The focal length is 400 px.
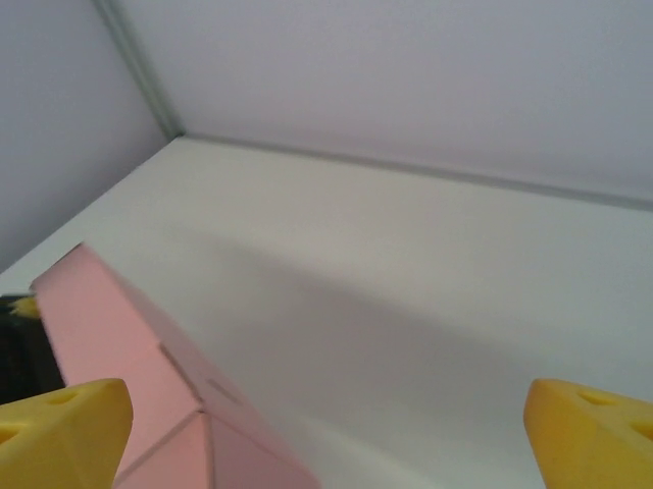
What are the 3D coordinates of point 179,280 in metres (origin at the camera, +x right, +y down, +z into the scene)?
(-0.199, 0.049, 0.530)

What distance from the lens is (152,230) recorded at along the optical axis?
0.624 m

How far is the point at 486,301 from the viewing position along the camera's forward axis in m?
0.412

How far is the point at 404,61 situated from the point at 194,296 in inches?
16.10

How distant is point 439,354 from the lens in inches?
15.04

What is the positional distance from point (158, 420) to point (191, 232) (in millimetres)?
481

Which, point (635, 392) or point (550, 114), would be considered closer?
point (635, 392)

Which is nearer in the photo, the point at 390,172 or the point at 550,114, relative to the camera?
the point at 550,114

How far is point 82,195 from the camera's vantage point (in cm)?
76.3

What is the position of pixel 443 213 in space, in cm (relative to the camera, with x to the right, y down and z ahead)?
(14.9, -4.0, 51.5)

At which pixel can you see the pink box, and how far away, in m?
[144,398], 0.155 m

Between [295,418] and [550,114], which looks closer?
[295,418]

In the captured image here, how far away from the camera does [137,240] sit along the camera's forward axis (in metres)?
0.613

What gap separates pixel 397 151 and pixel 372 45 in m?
0.159

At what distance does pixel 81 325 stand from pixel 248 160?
545 mm

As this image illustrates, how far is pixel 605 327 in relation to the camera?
0.365m

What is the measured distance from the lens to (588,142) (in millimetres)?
475

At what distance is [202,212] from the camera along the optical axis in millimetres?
629
